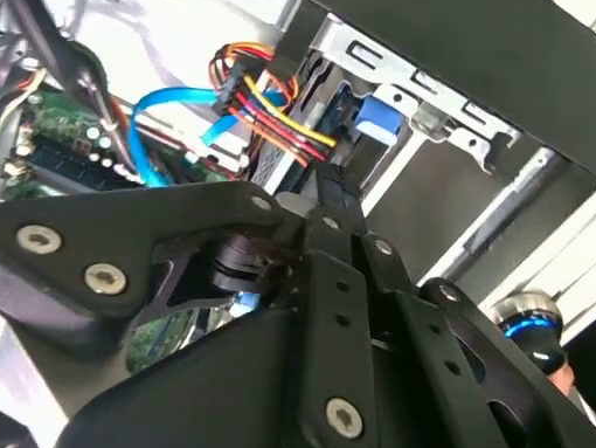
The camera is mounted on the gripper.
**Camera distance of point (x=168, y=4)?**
Roughly 29.3cm

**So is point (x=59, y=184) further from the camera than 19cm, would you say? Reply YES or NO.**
YES

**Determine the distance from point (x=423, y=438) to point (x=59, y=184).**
Roughly 32.1cm

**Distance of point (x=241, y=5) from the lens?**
Roughly 14.1cm

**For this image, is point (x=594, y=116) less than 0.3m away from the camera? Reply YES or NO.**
YES

